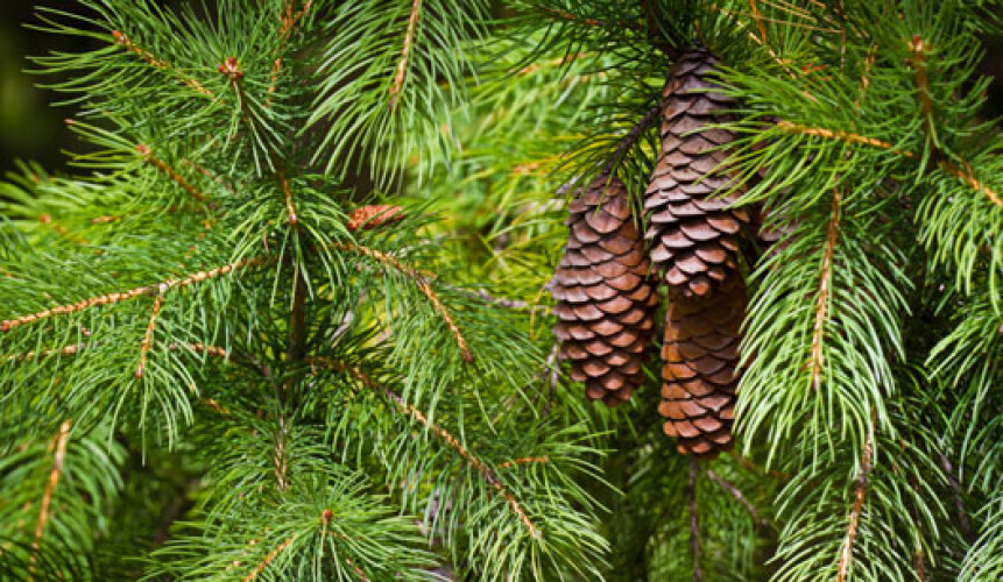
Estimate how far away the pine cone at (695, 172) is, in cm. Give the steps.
Edges: (688, 49), (703, 295)
Actual size ≈ 11.0 cm
Apparent size = √((703 − 688)² + (295 − 49)²) = 246 px
Focal length ≈ 3510 px
Distance = focal length × actual size ÷ apparent size = 3510 × 11.0 ÷ 246 = 157.0 cm
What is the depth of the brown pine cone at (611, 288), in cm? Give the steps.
Edges: (596, 176), (613, 404)
Actual size ≈ 10.4 cm
Apparent size = √((613 − 596)² + (404 − 176)²) = 229 px
Distance = focal length × actual size ÷ apparent size = 3510 × 10.4 ÷ 229 = 159.4 cm
